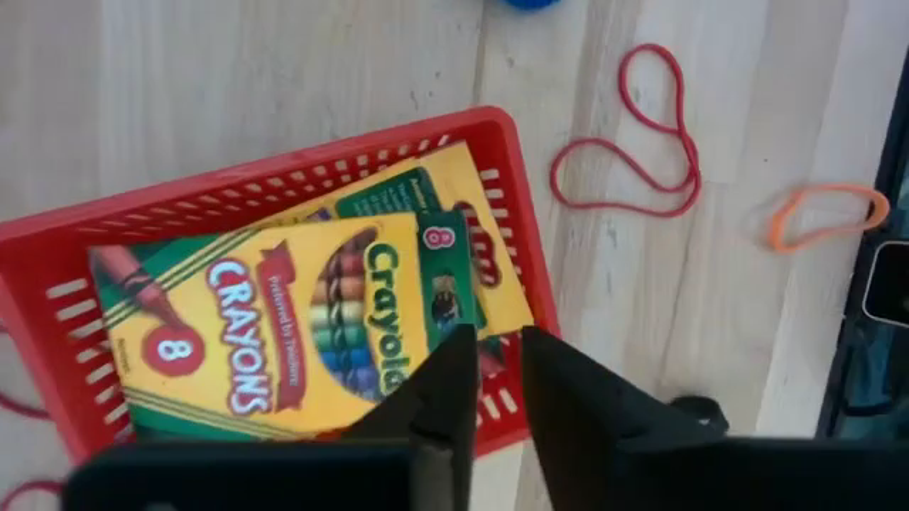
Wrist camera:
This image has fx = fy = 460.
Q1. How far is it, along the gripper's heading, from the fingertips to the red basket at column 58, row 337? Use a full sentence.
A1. In the pointing direction, the distance still to close between the jaws and the red basket at column 58, row 337 is 18 millimetres.

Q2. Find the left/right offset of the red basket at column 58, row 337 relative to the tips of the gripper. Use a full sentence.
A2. The lateral shift required before the jaws line up with the red basket at column 58, row 337 is 125 millimetres to the left.

